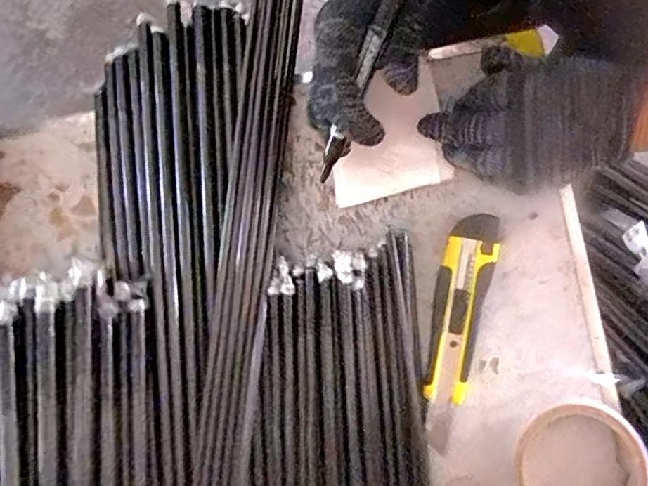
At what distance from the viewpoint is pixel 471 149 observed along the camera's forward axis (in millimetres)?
353

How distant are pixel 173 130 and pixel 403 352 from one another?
0.243 m

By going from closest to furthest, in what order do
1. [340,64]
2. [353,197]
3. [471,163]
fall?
[340,64] < [471,163] < [353,197]

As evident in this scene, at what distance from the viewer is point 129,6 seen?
1.369 meters

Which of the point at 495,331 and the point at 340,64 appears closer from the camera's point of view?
the point at 340,64

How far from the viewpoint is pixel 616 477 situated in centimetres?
37.4

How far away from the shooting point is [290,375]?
1.267 feet

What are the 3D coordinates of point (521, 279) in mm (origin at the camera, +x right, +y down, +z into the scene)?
(154, 27, 383)

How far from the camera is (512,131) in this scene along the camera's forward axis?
33.3 cm

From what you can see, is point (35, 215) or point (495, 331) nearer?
point (495, 331)

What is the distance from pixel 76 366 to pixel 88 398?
2.4cm

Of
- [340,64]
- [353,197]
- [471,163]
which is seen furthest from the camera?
[353,197]

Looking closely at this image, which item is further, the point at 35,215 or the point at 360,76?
the point at 35,215

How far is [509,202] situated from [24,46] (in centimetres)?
147.8

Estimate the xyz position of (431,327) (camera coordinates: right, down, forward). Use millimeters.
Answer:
(84, 62, 389)

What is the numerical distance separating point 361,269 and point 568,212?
0.545ft

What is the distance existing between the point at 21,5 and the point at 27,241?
124.7cm

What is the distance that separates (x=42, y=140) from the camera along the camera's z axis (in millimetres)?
467

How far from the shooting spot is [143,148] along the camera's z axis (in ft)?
1.375

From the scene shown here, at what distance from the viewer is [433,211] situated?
396 mm

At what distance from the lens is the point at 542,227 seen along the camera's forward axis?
0.380m

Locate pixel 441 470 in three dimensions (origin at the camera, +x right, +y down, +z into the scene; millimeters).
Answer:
(89, 164, 388)

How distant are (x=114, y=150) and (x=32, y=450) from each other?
21.5cm
